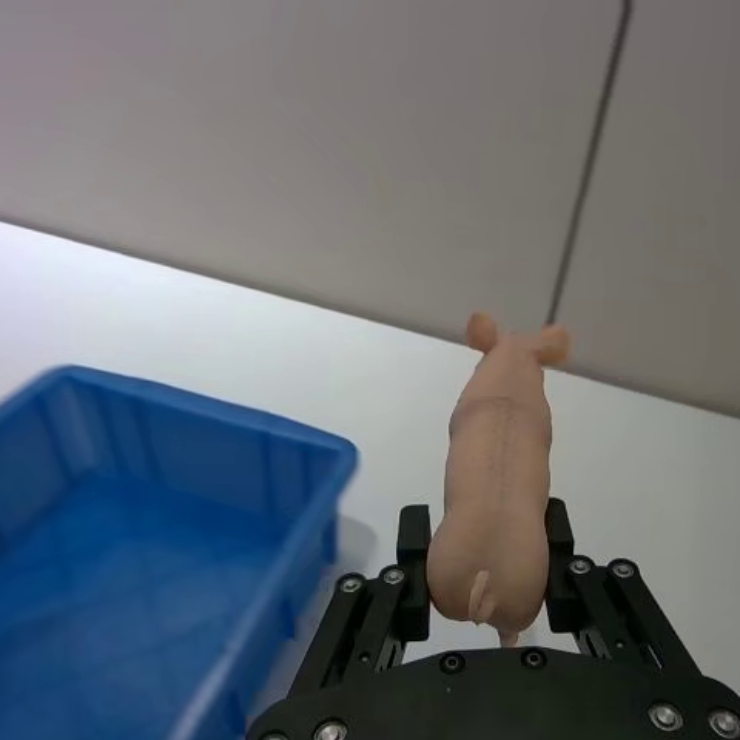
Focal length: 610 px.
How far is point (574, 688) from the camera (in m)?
0.11
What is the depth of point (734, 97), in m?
0.38
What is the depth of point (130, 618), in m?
0.29
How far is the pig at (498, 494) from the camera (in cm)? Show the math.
Real size ≈ 8.2 cm
Edge pixels: (479, 623), (523, 335)
Apparent size = √((523 − 479)² + (623 − 335)²) = 291 px
Distance from the camera = focal length × real size / apparent size = 610 × 8.2 / 291 = 17.2 cm
